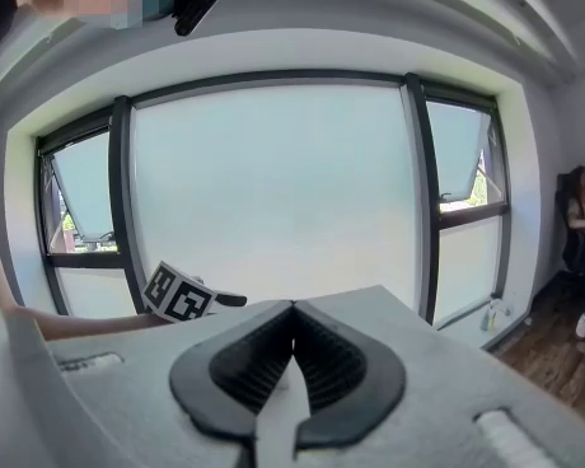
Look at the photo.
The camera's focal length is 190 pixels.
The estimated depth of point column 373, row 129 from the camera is 925 millimetres.
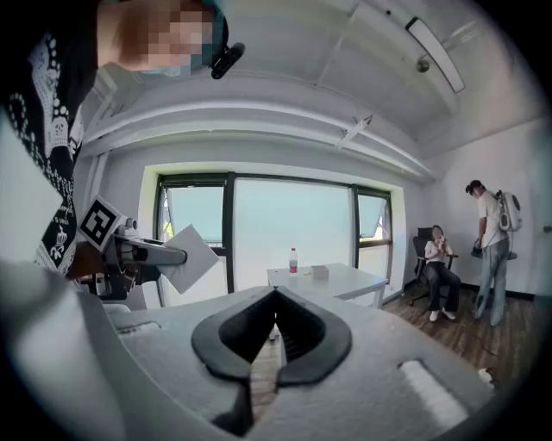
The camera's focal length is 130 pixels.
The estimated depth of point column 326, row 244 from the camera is 1678 millimetres.
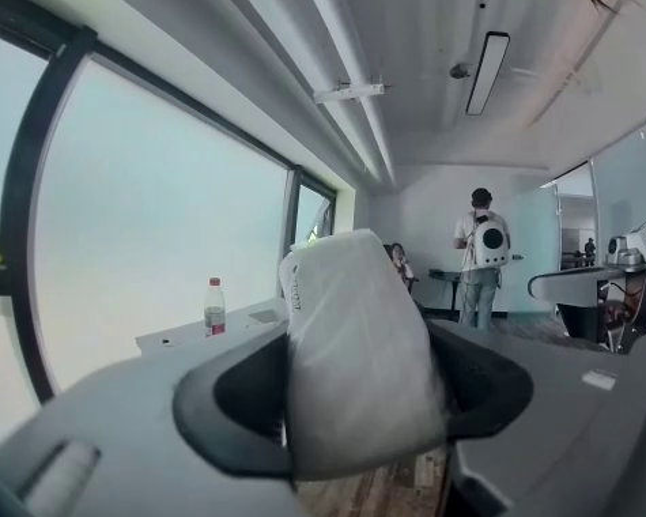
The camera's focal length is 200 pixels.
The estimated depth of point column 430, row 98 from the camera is 2150 millimetres.
